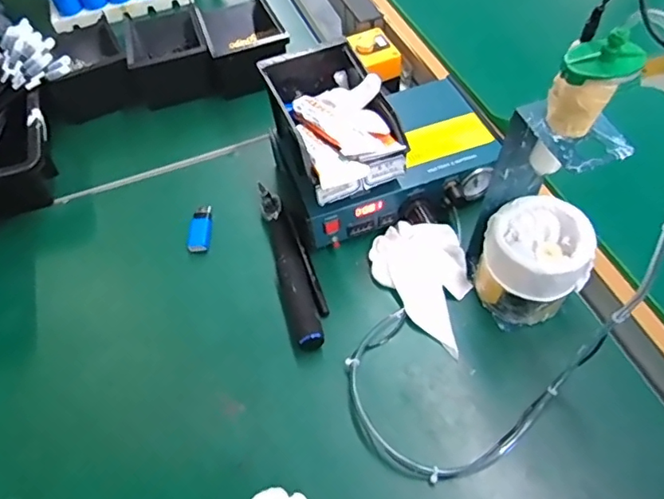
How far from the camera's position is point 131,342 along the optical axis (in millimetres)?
544

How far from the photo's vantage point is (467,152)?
1.890ft

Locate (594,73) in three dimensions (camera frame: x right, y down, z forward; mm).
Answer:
(157, -105, 325)

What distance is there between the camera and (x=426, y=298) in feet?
1.761

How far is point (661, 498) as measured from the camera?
1.377 ft

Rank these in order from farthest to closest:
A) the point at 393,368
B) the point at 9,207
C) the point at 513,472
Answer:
the point at 9,207 > the point at 393,368 > the point at 513,472

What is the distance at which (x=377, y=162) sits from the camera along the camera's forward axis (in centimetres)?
51.7

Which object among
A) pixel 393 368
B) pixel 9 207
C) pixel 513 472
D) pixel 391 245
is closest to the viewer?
pixel 513 472

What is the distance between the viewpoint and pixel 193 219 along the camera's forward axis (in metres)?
0.619

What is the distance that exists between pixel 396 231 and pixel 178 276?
0.246 m

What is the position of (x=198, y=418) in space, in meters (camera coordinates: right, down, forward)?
(-0.125, 0.159, 0.494)

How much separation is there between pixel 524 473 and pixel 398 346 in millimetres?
151

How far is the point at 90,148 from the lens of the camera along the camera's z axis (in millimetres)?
720

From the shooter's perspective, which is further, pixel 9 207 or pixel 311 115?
pixel 9 207

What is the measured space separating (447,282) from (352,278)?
0.099 m

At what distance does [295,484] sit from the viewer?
0.451 metres

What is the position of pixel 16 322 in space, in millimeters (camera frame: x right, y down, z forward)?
(-335, 78, 556)

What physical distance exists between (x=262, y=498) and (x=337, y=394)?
0.435 ft

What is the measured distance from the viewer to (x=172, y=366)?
527mm

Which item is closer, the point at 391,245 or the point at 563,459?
the point at 563,459

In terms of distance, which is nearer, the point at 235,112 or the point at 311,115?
the point at 311,115

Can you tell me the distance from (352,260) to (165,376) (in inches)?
8.96

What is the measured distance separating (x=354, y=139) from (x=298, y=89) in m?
0.140
